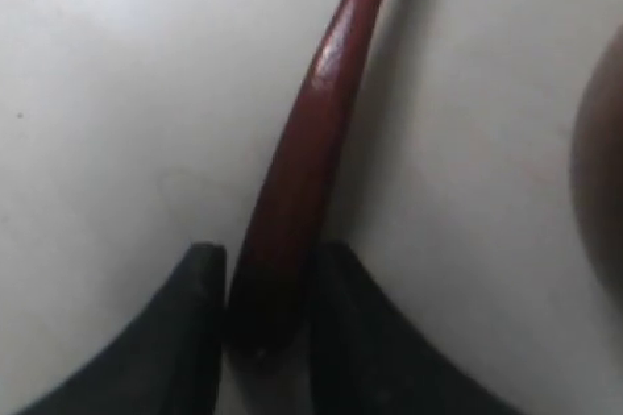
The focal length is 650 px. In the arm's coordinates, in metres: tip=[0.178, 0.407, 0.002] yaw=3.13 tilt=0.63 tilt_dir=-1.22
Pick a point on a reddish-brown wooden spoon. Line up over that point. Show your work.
Reddish-brown wooden spoon: at (266, 294)
Spot straight below the gripper: (271, 289)
Gap right in the image ≈ 0.000 m
Gap up in the image ≈ 0.000 m
Image right, in the arm's axes = (cos(yaw), sin(yaw)) = (cos(3.13), sin(3.13)) = (-1.000, 0.012)
Image up, in the arm's axes = (-sin(yaw), cos(yaw)) = (-0.012, -1.000)
Move = gap right * image right + gap up * image up = 0.000 * (-1.000, 0.012) + 0.000 * (-0.012, -1.000) = (0.000, 0.000) m
Goal = tip + move = (0.178, 0.407) + (0.000, 0.000) = (0.178, 0.407) m
Length of the move = sqrt(0.000^2 + 0.000^2) = 0.000 m
Lined up before the move (within 0.02 m)? 0.000 < 0.02, so yes
